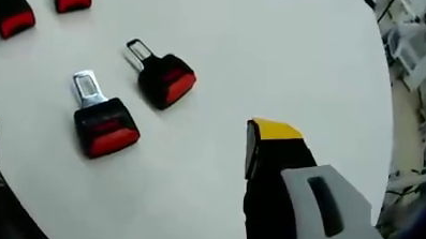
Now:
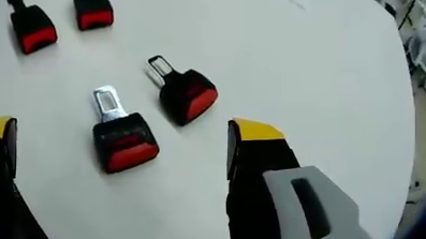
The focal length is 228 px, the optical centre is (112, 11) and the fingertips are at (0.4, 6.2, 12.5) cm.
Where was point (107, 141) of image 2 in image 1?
[88, 127]
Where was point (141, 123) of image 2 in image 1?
[120, 108]
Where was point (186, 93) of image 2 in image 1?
[164, 78]
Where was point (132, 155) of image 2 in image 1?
[113, 141]
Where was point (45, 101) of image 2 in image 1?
[25, 86]
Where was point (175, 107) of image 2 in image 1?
[154, 92]
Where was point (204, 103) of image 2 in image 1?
[182, 87]
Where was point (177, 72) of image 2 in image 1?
[156, 56]
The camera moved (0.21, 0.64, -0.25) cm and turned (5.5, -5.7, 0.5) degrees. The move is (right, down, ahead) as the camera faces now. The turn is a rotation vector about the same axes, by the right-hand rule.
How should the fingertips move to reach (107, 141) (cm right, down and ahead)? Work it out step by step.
Match in image 1: (88, 127)
Lens distortion: too large to triangulate
Estimated depth ≈ 17.4 cm
Right of the camera ≈ -0.4 cm
Down from the camera ≈ 11.2 cm
From the fingertips = (right, down, depth) - fingertips = (-0.4, 11.2, 17.4) - (0.4, 6.2, 12.5) = (-0.8, 5.0, 4.9) cm
Is that point where the fingertips would close? no
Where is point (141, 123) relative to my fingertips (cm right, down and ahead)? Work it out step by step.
Match in image 1: (120, 108)
Lens distortion: too large to triangulate
Estimated depth ≈ 18.8 cm
Right of the camera ≈ 2.6 cm
Down from the camera ≈ 10.2 cm
From the fingertips = (right, down, depth) - fingertips = (2.6, 10.2, 18.8) - (0.4, 6.2, 12.5) = (2.2, 4.0, 6.3) cm
Is that point where the fingertips would close? no
